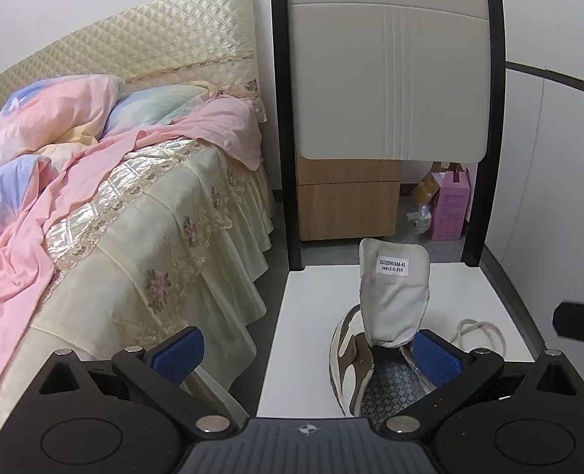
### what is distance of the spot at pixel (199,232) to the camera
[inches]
22.5 inches

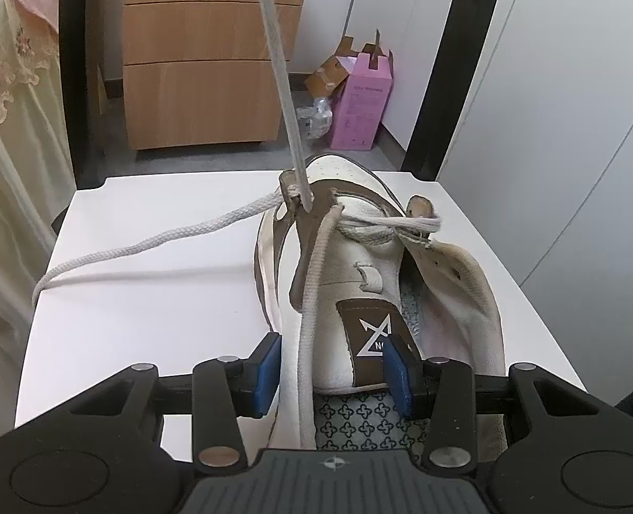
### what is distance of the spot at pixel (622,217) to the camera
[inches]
19.1 inches

